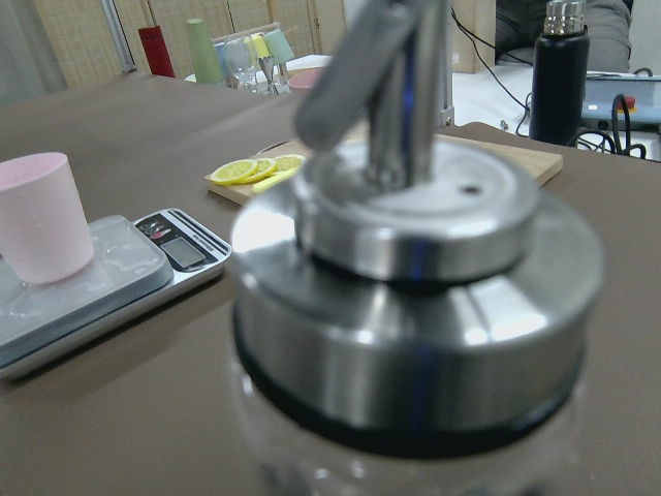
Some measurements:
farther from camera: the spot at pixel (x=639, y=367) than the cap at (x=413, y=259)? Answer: yes
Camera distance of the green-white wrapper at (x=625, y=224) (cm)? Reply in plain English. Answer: No green-white wrapper in view, so I can't say.
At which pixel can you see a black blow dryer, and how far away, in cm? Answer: I can't find the black blow dryer in this picture.
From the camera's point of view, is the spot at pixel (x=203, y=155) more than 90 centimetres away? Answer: no
